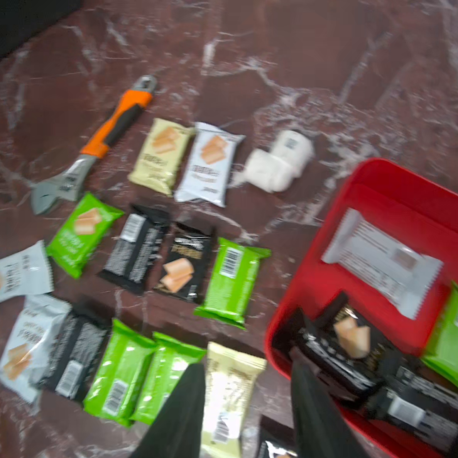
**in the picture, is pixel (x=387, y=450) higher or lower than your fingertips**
Pixel (x=387, y=450) is lower in the picture.

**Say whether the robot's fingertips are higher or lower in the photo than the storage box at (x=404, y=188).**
The robot's fingertips are lower in the photo.

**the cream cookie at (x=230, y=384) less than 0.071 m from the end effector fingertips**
No

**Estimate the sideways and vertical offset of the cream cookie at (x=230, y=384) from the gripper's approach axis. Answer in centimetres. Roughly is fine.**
Move 2 cm left and 14 cm down.

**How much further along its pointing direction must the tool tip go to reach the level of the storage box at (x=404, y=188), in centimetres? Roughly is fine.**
Estimated 17 cm.

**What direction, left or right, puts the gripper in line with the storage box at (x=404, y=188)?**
Looks like right.

